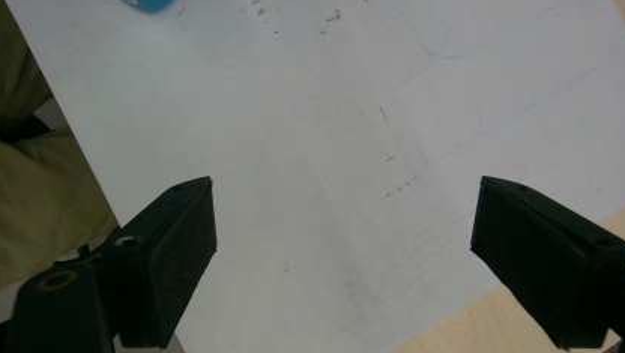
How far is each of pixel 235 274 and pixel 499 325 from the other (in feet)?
0.76

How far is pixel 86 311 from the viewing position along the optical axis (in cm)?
5.4

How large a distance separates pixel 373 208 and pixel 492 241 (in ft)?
0.62

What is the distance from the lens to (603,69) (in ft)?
1.02

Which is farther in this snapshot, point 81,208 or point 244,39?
point 81,208

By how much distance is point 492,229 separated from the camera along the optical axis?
0.09m

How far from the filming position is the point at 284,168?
10.84 inches

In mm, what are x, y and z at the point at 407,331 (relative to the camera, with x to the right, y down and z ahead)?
(80, 131, 274)

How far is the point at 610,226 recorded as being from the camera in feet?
0.98

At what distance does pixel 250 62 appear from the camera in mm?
280

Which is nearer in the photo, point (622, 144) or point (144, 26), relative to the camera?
point (144, 26)

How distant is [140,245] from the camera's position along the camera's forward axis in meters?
0.07

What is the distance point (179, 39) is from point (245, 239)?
178 mm

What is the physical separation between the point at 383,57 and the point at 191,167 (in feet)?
0.63

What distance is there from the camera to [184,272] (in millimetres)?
80

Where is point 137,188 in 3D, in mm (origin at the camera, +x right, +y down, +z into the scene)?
(-142, 10, 264)

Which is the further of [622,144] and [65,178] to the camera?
[65,178]

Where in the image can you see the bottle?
[149,3]
